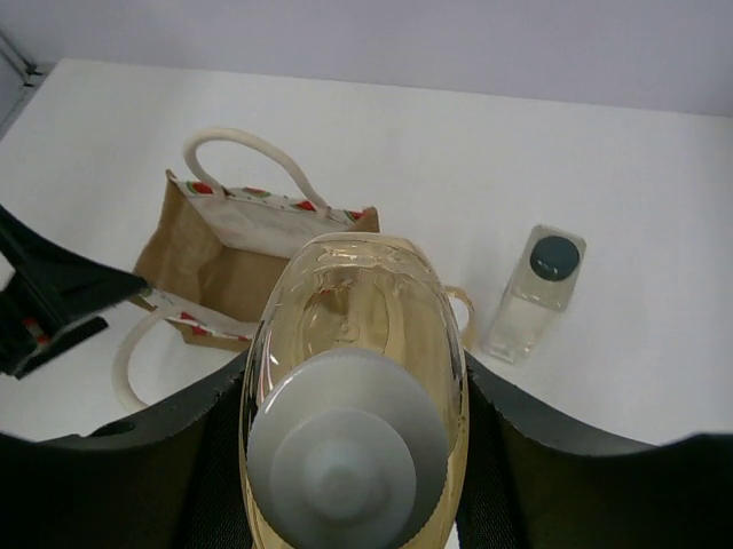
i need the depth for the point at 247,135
I'd say 341 mm.

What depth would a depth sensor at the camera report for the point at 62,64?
Roughly 796 mm from the viewpoint.

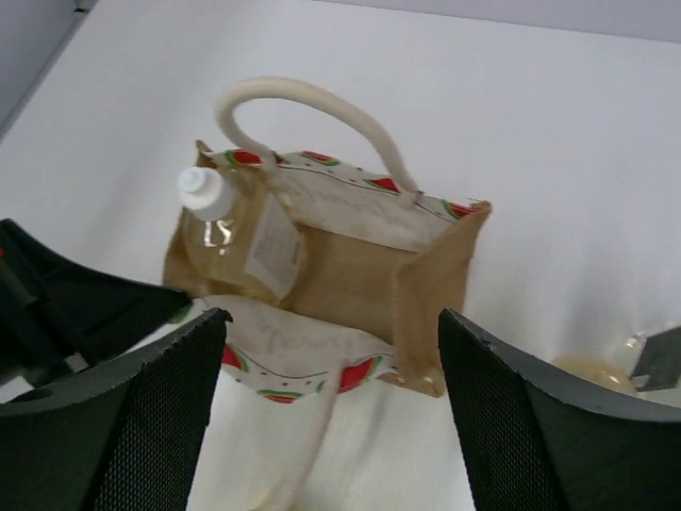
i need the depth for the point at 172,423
I'd say 103 mm.

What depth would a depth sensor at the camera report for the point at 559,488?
Roughly 71 mm from the viewpoint.

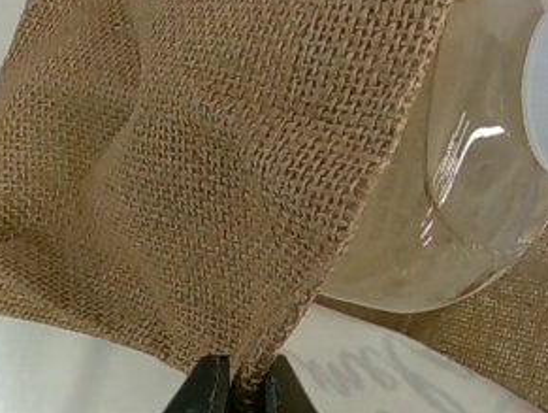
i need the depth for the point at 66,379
I'd say 246 mm.

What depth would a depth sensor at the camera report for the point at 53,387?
Roughly 243 mm from the viewpoint.

